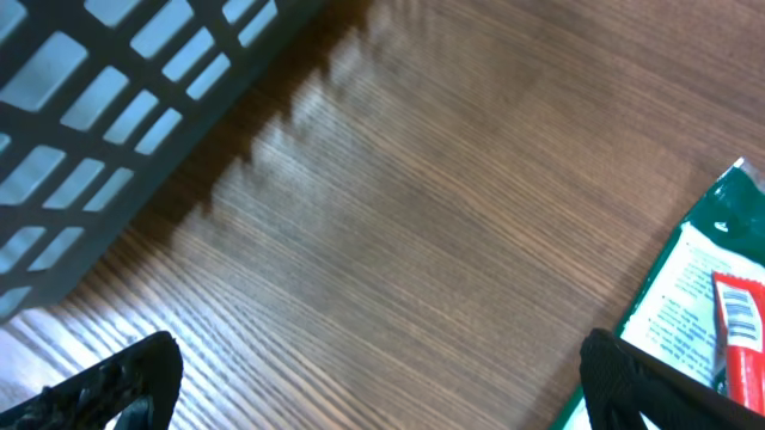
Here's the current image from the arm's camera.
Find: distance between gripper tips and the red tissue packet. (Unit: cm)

21.4

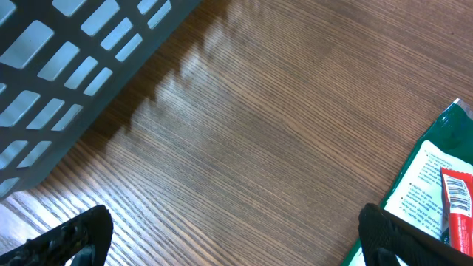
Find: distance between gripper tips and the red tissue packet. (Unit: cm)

21.5

